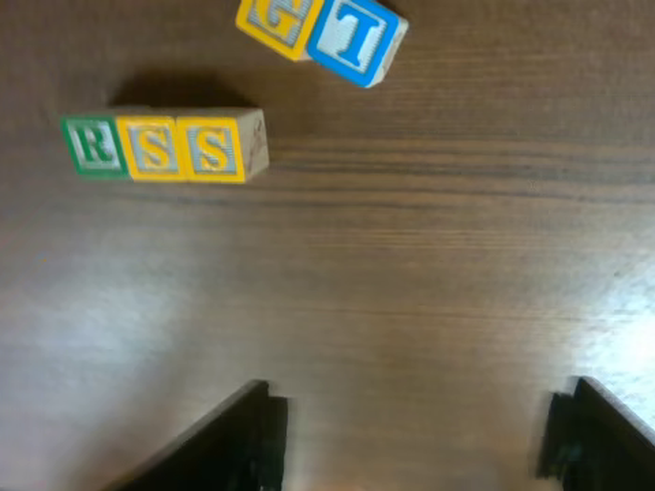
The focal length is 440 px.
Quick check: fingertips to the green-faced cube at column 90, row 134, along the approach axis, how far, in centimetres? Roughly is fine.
I'd say 14cm.
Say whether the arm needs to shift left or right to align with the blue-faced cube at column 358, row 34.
The answer is left.
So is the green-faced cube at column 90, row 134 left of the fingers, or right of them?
I'd say left.
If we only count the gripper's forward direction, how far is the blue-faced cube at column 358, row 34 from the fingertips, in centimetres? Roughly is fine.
12cm forward.
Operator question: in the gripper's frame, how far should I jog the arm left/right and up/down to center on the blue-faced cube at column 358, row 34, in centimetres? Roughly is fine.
It's 1cm left and 7cm up in the gripper's frame.
